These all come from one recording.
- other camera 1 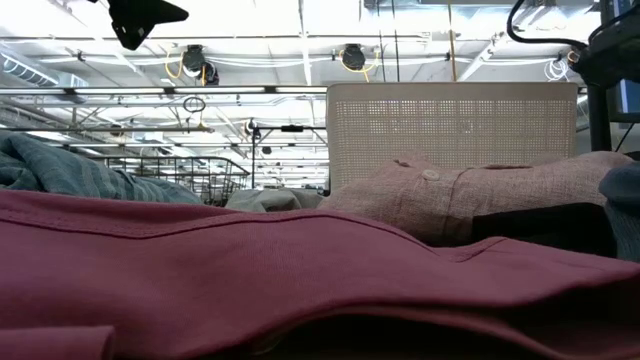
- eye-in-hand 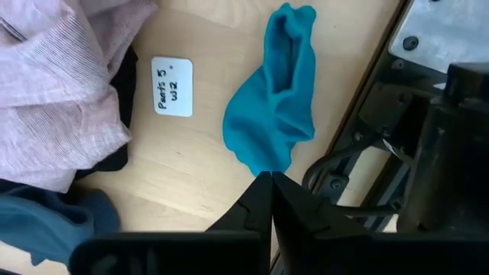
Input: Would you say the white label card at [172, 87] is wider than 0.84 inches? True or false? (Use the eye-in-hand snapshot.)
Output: true
